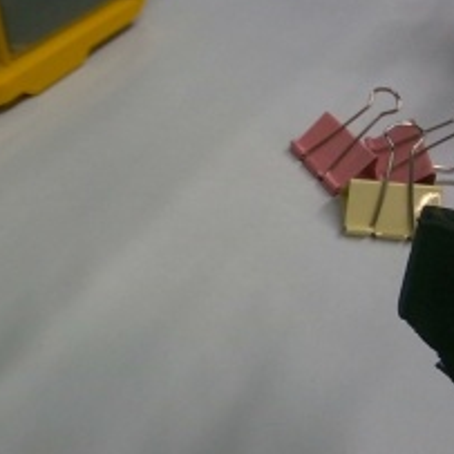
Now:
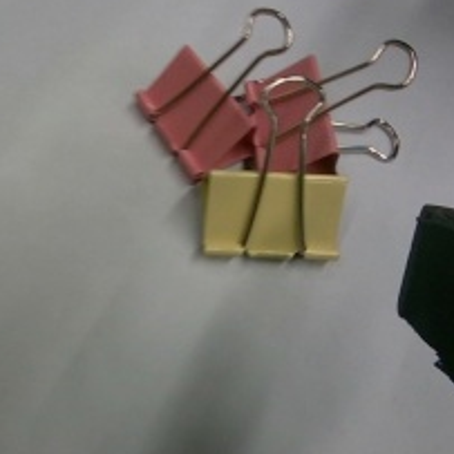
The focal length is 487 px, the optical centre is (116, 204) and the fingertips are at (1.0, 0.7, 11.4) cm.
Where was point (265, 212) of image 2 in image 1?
[387, 206]
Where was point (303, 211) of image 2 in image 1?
[412, 207]
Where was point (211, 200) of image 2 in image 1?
[349, 197]
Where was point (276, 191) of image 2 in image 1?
[394, 193]
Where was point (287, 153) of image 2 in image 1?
[400, 174]
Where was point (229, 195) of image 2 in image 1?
[362, 194]
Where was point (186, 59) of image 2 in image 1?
[327, 119]
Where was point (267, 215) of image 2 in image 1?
[388, 209]
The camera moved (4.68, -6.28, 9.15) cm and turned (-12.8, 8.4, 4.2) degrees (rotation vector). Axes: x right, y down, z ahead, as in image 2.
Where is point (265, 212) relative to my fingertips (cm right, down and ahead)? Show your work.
Same point in image 1: (387, 206)
Lens distortion: small
Without the rotation = (387, 206) rotated by (12.8, -8.4, -4.2) degrees = (301, 82)
Shift in y = 82 - 212 = -130 px
Pixels from centre = 82 - 204 = -122 px
Depth = (focal length × move down - pixels from centre × move ahead) / shift = (487 × (-6.28) - (-122) × 9.15) / (-130) = (-3058.36 - (-1116.3)) / (-130) = -1942.06 / (-130) = 14.9 cm
Right of the camera = (x - centre x) × depth / focal length = (265 - 116) × 14.9 / 487 = 4.6 cm
Down from the camera = (y - centre y) × depth / focal length = (212 - 204) × 14.9 / 487 = 0.2 cm
Offset = (right, down, depth) - fingertips = (4.6, 0.2, 14.9) - (1.0, 0.7, 11.4) = (3.6, -0.5, 3.5) cm
Would closing now pinch that exact spot? no
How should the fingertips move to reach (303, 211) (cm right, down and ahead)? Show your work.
Same point in image 1: (412, 207)
Lens distortion: small
Without the rotation = (412, 207) rotated by (12.8, -8.4, -4.2) degrees = (324, 82)
Shift in y = 82 - 211 = -129 px
Pixels from centre = 82 - 204 = -122 px
Depth = (focal length × move down - pixels from centre × move ahead) / shift = (487 × (-6.28) - (-122) × 9.15) / (-129) = (-3058.36 - (-1116.3)) / (-129) = -1942.06 / (-129) = 15.1 cm
Right of the camera = (x - centre x) × depth / focal length = (303 - 116) × 15.1 / 487 = 5.8 cm
Down from the camera = (y - centre y) × depth / focal length = (211 - 204) × 15.1 / 487 = 0.2 cm
Offset = (right, down, depth) - fingertips = (5.8, 0.2, 15.1) - (1.0, 0.7, 11.4) = (4.8, -0.5, 3.7) cm
Would closing now pinch that exact spot? no
